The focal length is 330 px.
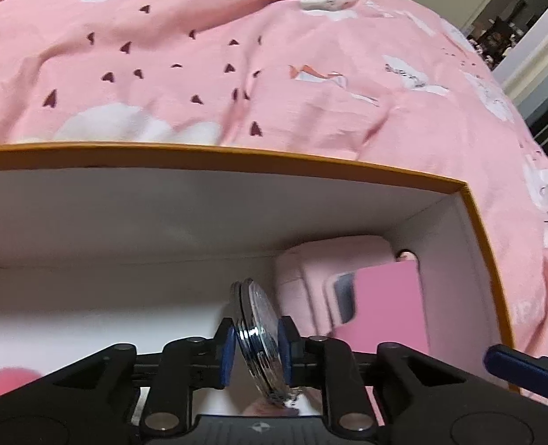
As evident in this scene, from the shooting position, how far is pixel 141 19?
0.832ft

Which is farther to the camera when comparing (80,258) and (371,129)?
(371,129)

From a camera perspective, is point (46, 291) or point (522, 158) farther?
point (522, 158)

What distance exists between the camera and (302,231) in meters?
0.20

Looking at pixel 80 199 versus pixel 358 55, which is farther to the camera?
pixel 358 55

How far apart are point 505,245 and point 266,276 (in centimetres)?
21.8

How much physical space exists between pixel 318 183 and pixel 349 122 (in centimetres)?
18.2

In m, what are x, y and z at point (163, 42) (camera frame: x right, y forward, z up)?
(-0.109, 0.286, 0.186)

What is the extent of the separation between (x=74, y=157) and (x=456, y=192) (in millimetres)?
206

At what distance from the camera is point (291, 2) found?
1.514 feet

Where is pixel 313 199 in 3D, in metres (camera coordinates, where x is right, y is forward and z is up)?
(0.019, 0.159, 0.011)

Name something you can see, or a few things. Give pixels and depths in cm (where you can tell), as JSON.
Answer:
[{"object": "orange-rimmed box", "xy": [214, 158], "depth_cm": 11.1}, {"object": "pink case", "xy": [382, 299], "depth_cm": 18.9}, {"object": "round clear glittery compact", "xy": [261, 340]}, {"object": "pink patterned duvet", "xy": [214, 62], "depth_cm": 29.3}]

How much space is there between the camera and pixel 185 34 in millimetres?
315

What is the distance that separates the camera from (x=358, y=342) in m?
0.17

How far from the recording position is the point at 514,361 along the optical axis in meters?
0.12

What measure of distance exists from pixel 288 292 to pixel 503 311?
137mm

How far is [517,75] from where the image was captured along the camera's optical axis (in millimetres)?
2241

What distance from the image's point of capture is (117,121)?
19.6cm
